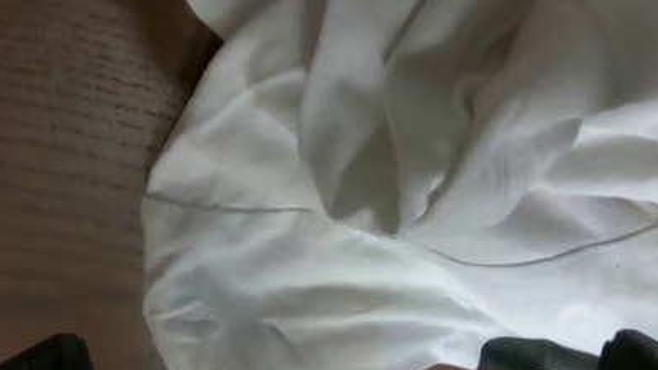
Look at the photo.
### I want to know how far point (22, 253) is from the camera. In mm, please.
The depth is 165 mm.

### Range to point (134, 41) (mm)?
Looks like 134 mm.

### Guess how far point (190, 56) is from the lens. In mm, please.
137 mm or so.

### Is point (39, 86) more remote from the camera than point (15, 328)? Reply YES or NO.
NO

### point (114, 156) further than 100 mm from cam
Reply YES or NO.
YES

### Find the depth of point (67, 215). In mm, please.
The depth is 160 mm.

